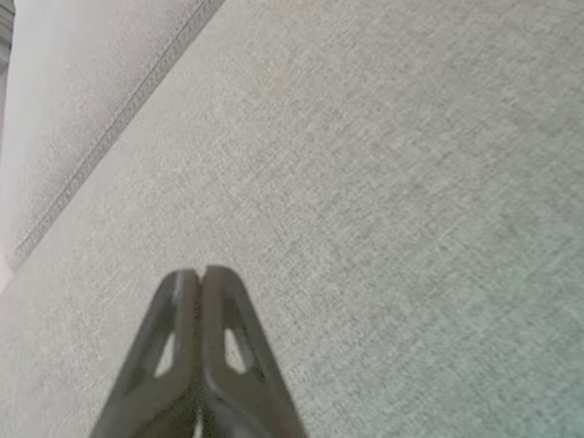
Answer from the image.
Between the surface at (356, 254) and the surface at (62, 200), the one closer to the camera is the surface at (356, 254).
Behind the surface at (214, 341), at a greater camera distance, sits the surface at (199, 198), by 7 inches.
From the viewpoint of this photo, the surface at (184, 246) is 10 inches away.
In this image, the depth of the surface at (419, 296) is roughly 7 inches.
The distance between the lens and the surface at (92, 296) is 11 inches.
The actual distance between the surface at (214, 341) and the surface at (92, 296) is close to 9 inches.
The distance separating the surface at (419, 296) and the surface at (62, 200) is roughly 19 inches.
